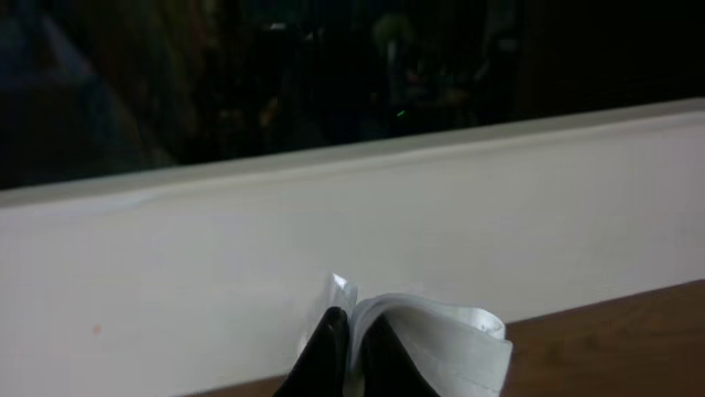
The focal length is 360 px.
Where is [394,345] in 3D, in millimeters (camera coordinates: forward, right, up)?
(70, 8, -29)

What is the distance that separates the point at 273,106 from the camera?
0.51 meters

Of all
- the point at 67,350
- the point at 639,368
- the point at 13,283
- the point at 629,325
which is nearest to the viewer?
the point at 13,283

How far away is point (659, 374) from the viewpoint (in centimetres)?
57.7

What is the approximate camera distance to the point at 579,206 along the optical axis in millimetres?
610

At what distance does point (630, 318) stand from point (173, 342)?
32.46 inches

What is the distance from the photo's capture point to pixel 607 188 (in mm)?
606

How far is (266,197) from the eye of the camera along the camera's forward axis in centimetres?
49.1

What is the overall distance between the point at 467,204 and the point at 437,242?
7.6cm

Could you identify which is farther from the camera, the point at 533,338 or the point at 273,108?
the point at 533,338

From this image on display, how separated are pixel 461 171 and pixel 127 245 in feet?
1.57

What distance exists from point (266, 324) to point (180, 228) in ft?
0.68

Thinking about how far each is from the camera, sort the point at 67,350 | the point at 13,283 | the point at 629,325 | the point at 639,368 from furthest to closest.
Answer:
the point at 629,325 → the point at 639,368 → the point at 67,350 → the point at 13,283

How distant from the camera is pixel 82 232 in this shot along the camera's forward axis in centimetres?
46.0

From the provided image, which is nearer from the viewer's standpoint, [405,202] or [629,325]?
[405,202]

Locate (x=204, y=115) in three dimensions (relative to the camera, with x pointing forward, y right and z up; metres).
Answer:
(0.492, -0.208, 0.115)

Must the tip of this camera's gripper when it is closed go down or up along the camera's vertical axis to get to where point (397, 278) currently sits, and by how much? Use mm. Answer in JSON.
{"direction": "down", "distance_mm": 97}

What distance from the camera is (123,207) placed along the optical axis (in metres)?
0.46

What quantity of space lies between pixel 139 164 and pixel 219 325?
0.877ft

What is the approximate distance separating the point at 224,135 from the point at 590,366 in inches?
27.48

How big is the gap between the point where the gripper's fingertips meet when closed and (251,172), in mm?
416

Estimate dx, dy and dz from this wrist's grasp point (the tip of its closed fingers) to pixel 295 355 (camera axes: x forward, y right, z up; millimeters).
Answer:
(516, -101, -235)

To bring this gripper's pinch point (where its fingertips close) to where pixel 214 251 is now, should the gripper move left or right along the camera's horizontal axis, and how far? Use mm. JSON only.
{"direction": "left", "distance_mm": 198}

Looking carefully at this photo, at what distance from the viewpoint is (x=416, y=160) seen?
1.693 feet

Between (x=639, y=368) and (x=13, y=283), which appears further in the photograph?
(x=639, y=368)

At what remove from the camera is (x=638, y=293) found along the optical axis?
2.429ft

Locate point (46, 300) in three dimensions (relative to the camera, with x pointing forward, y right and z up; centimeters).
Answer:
(48.4, -42.2, -13.9)
